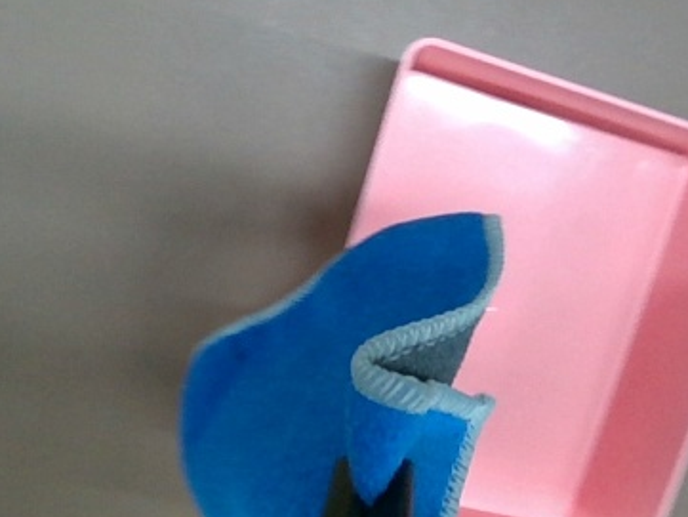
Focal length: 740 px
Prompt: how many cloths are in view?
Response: There is one cloth in view.

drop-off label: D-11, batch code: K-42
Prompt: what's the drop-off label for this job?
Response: D-11.

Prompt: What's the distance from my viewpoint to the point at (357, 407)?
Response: 15.0 cm

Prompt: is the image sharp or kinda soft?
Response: Somewhat soft and blurry.

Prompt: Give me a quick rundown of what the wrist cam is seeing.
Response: A blue cloth with a pale stitched edge is bunched up at the dark gripper tips, partly over a pink plastic bin. The bin sits on a plain grey surface and runs out of frame on the right. Apart from the cloth, no items are visible in the bin.

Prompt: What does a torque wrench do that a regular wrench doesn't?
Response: It lets you tighten a fastener to a specific torque.

